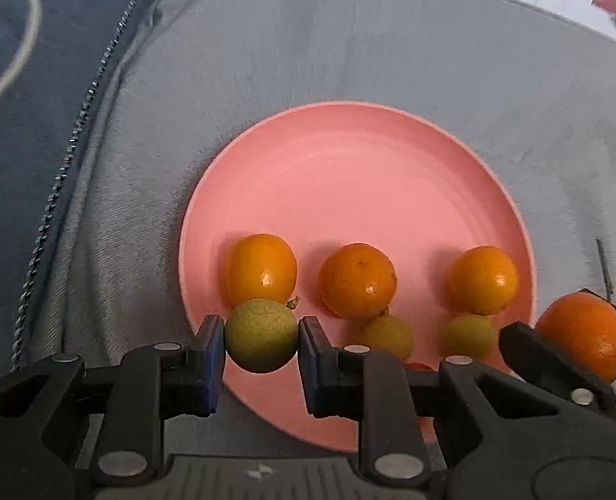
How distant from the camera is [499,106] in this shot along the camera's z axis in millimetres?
338

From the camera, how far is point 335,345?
0.790 feet

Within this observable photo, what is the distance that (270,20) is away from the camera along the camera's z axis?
12.71 inches

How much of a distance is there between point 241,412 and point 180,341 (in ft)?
0.153

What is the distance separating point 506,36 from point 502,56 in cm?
3.2

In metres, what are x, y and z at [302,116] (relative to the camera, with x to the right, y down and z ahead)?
(-0.002, -0.079, 0.272)

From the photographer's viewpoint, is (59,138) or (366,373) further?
(59,138)

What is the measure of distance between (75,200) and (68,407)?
0.588ft

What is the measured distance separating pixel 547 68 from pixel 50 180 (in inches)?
15.87

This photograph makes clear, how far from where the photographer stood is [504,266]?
24.2 centimetres

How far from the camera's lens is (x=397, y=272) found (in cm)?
26.2

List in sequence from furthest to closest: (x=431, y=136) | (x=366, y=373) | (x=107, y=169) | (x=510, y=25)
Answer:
(x=510, y=25), (x=431, y=136), (x=107, y=169), (x=366, y=373)

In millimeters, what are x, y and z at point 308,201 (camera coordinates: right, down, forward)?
(0, -28, 268)

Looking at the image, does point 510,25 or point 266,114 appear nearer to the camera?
point 266,114

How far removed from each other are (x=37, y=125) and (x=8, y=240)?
0.056 metres

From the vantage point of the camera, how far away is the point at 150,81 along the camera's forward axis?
0.269 m

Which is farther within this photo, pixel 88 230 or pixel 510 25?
pixel 510 25

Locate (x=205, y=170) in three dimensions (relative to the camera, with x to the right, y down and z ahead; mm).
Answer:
(-57, -44, 257)

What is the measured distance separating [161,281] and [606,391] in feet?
0.658

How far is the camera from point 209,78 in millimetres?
284

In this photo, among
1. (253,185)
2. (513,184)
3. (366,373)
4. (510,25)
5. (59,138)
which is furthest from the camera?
(510,25)

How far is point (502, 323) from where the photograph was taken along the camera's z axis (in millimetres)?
251

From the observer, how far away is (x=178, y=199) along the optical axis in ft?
0.807
